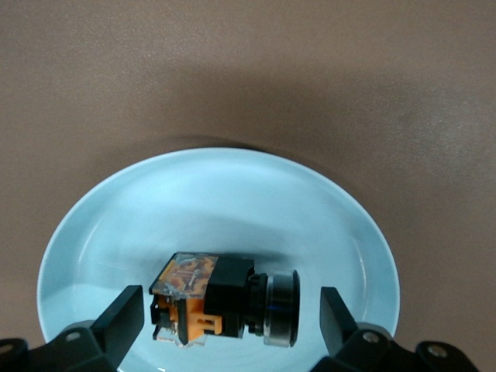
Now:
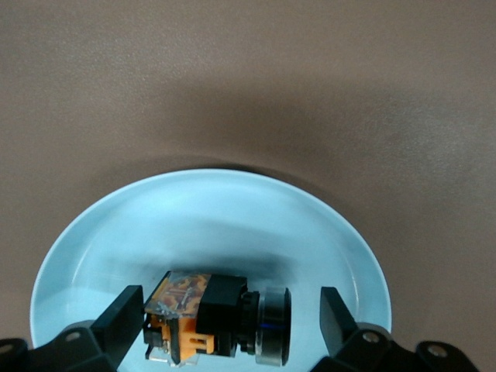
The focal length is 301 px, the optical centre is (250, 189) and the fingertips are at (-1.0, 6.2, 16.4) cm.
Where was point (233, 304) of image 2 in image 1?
[241, 285]
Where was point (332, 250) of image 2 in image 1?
[340, 233]
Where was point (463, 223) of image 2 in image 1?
[475, 206]
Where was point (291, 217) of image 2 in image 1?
[299, 199]
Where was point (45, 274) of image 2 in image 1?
[49, 262]
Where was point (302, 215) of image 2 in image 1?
[311, 197]
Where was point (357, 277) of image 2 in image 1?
[366, 260]
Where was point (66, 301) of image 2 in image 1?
[71, 291]
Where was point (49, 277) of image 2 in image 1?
[53, 265]
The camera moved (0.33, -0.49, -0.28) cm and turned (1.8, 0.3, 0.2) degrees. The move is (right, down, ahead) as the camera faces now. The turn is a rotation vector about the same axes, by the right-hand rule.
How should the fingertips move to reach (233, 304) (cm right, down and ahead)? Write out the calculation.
Same point in image 1: (241, 285)
Lens distortion: small
With the camera's turn undone = (241, 285) rotated by (-1.8, -0.3, -0.2) degrees = (240, 296)
Shift in y = 296 - 304 = -8 px, too small to triangulate
Depth by eye: about 13.8 cm
Right of the camera = (x - centre x) * depth / focal length = (233 - 250) * 13.8 / 301 = -0.8 cm
Down from the camera = (y - centre y) * depth / focal length = (304 - 189) * 13.8 / 301 = 5.3 cm
From the fingertips = (right, down, depth) - fingertips = (-0.8, 5.3, 13.8) - (-1.0, 6.2, 16.4) = (0.2, -0.9, -2.6) cm
If I closed now, would that point be between the fingertips? maybe
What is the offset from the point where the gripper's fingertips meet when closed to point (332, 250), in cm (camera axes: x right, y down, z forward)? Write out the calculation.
Same point in image 1: (340, 233)
Lens distortion: small
With the camera's turn undone = (340, 233) rotated by (-1.8, -0.3, -0.2) degrees = (339, 242)
Shift in y = 242 - 250 = -8 px, too small to triangulate
Depth by eye: about 15.9 cm
Right of the camera = (x - centre x) * depth / focal length = (332 - 250) * 15.9 / 301 = 4.3 cm
Down from the camera = (y - centre y) * depth / focal length = (250 - 189) * 15.9 / 301 = 3.2 cm
From the fingertips = (right, down, depth) - fingertips = (4.3, 3.2, 15.9) - (-1.0, 6.2, 16.4) = (5.3, -3.0, -0.5) cm
If I closed now, would that point be between the fingertips? no
